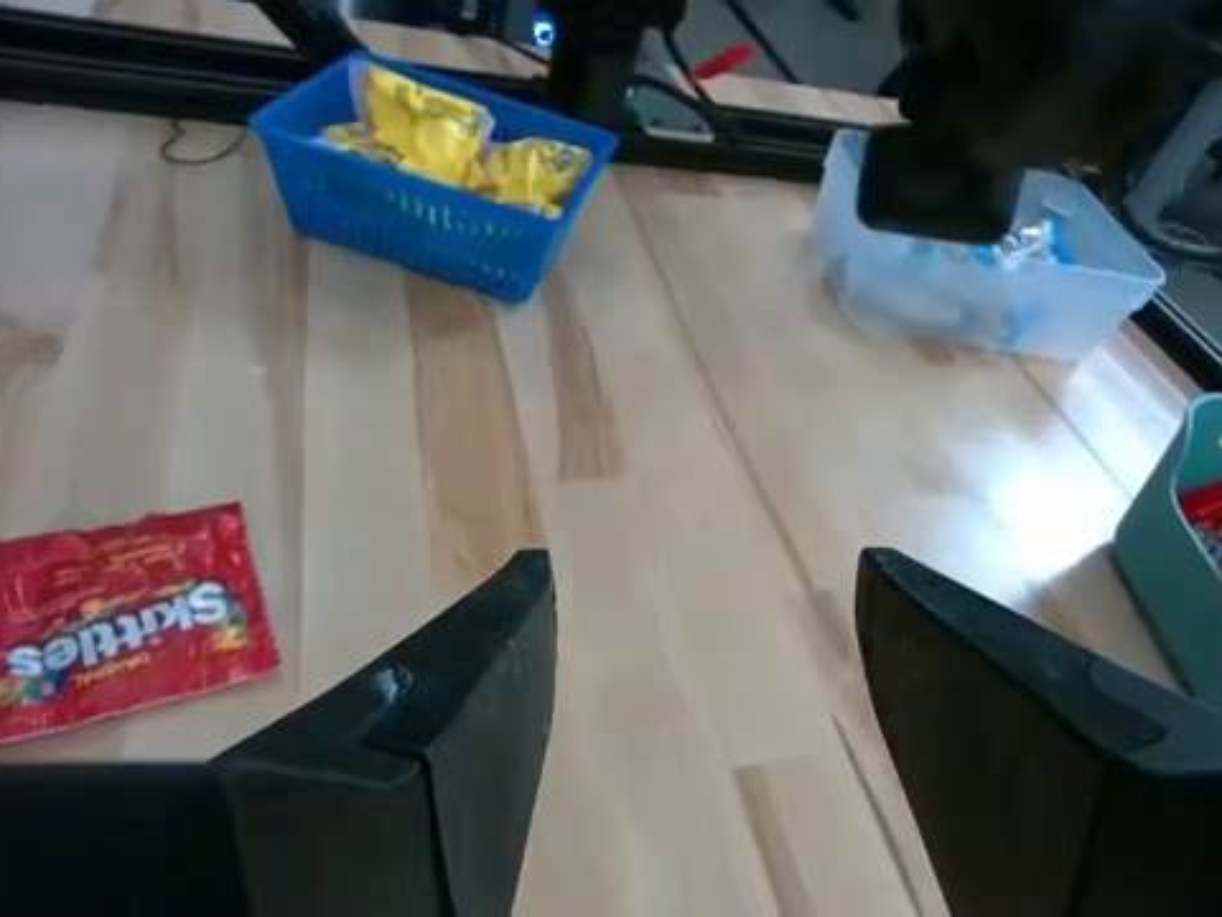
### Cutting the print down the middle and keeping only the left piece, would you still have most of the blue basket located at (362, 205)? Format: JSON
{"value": "yes"}

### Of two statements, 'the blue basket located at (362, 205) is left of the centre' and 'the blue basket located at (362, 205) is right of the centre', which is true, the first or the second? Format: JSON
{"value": "the first"}

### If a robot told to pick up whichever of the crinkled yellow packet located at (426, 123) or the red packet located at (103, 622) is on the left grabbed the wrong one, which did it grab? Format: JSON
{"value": "the crinkled yellow packet"}

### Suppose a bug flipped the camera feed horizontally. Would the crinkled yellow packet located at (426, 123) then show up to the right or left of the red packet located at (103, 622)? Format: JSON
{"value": "left"}

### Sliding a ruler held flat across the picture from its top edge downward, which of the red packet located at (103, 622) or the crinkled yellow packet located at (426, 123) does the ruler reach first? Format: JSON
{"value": "the crinkled yellow packet"}

